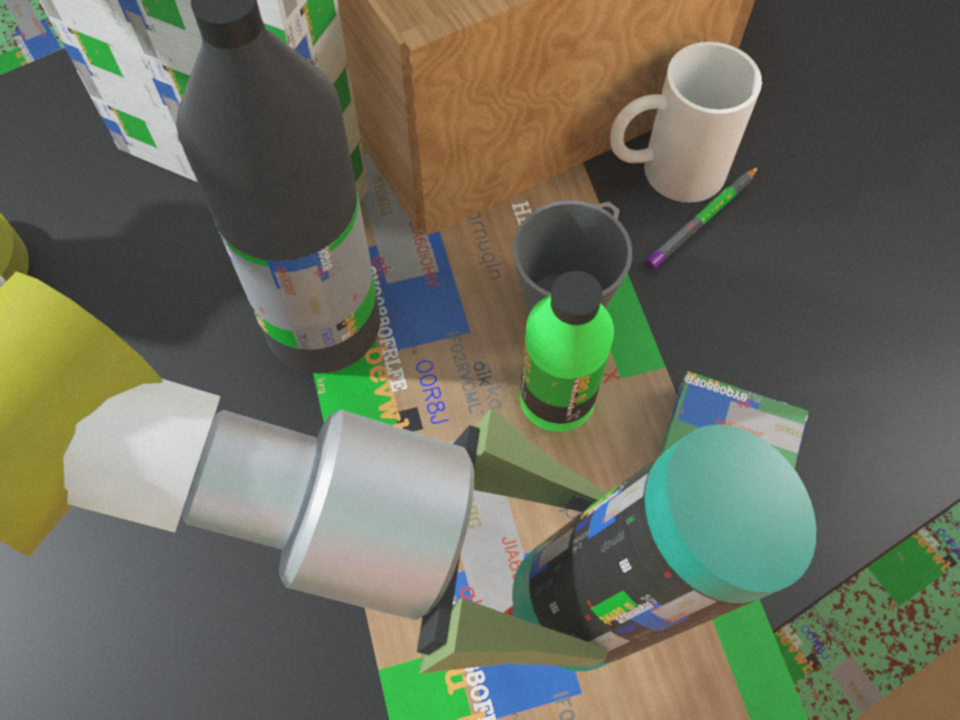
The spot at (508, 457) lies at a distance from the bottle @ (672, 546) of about 103 millimeters.
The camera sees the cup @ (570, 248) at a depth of 705 millimeters.
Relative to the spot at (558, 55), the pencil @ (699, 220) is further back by 97 millimeters.
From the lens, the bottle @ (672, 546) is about 336 millimeters away.
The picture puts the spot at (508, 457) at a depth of 419 millimeters.
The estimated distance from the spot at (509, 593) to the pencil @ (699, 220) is 330 millimeters.
